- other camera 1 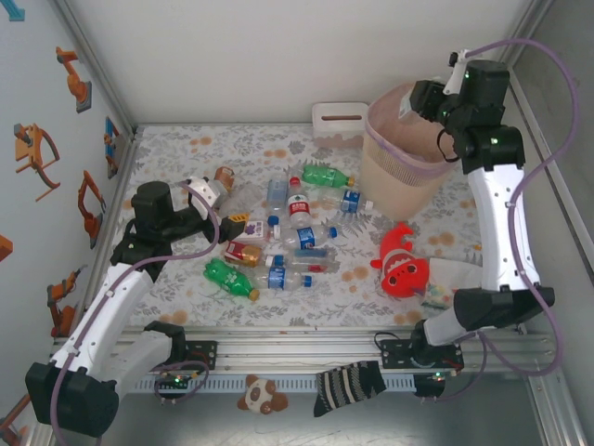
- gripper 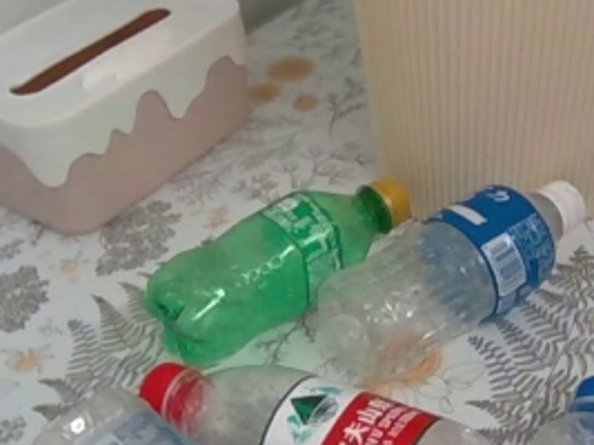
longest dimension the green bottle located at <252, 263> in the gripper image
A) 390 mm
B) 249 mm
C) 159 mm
C
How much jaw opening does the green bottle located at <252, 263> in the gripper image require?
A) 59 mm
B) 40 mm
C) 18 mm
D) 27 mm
A
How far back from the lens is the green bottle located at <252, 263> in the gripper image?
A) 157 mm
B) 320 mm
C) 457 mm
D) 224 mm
C
